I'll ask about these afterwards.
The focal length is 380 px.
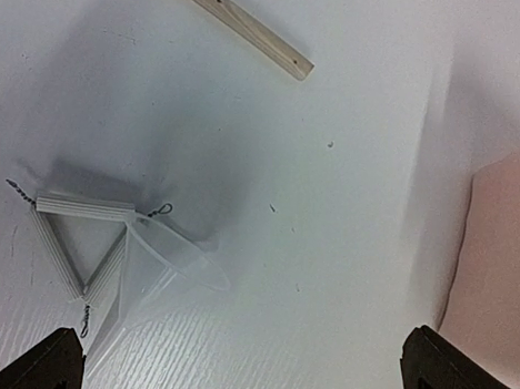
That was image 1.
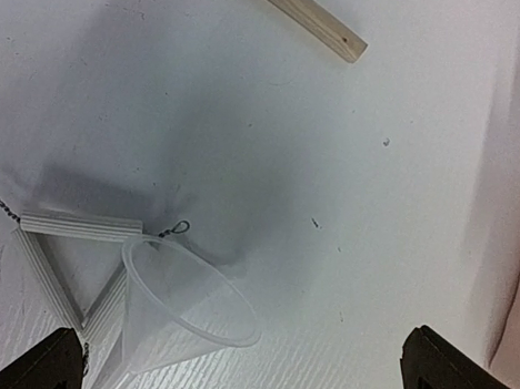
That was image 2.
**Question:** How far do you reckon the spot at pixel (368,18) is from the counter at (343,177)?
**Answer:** 9.9 cm.

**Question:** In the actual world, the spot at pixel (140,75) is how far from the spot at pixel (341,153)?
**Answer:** 11.0 cm.

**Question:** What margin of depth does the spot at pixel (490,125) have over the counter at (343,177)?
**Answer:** 3.2 cm.

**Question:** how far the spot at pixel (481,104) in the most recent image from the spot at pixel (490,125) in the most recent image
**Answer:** 1.6 cm.

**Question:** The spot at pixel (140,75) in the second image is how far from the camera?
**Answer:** 17.0 cm.

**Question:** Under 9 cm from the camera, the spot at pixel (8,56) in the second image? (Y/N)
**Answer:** N.

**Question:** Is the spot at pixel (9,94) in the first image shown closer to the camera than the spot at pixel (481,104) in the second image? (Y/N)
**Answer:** Y.

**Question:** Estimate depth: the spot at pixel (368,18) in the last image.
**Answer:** 20.4 cm.

